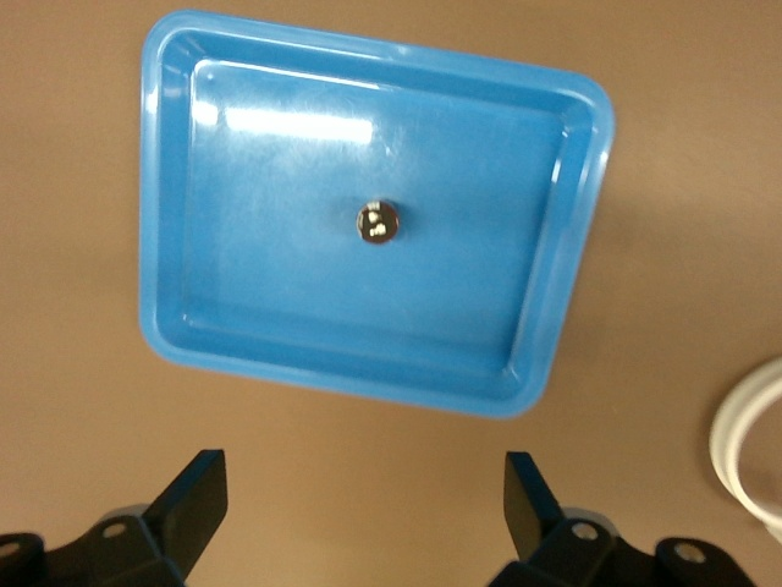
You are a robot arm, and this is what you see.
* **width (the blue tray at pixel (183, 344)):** 0.335m
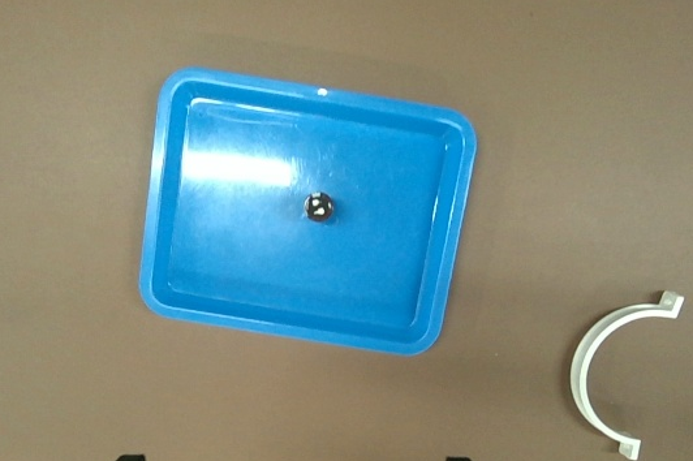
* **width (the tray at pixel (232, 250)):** 0.335m
